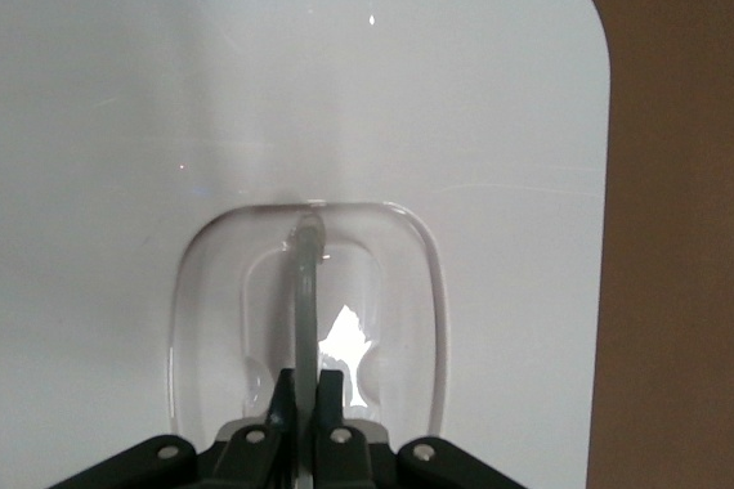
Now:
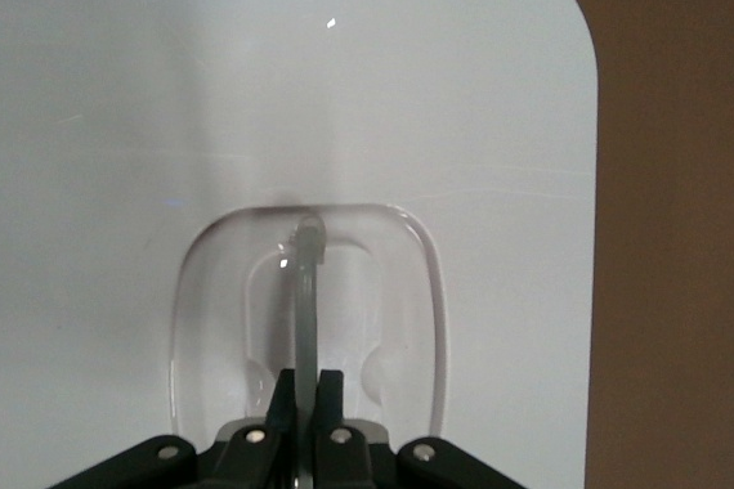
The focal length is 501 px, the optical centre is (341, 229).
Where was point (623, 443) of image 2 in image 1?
[610, 428]
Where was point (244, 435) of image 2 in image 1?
on the gripper
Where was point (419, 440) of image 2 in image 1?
on the gripper
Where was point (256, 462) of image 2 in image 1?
on the gripper
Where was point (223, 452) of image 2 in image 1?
on the gripper
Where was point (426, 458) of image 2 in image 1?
on the gripper
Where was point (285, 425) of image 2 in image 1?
on the gripper
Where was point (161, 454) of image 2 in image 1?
on the gripper
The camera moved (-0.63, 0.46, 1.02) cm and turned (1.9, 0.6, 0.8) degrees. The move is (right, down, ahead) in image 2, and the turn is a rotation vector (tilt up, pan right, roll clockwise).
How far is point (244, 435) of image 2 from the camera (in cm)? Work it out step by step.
Match in image 1: it moves with the camera, so can't triangulate
Estimated depth: about 11.8 cm
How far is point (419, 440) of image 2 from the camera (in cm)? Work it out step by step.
Match in image 1: it moves with the camera, so can't triangulate
Estimated depth: about 11.6 cm
